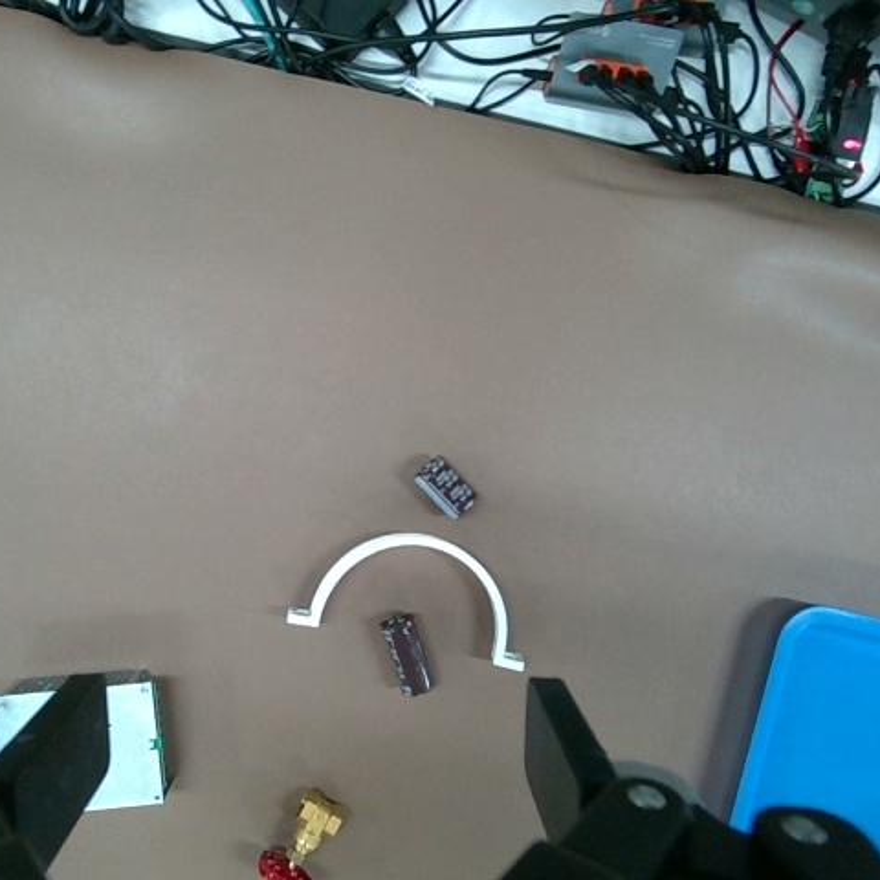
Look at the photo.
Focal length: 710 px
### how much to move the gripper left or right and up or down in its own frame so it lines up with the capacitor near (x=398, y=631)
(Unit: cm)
4.0 centimeters to the right and 12.3 centimeters down

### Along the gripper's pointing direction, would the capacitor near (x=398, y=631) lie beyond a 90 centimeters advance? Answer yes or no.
no

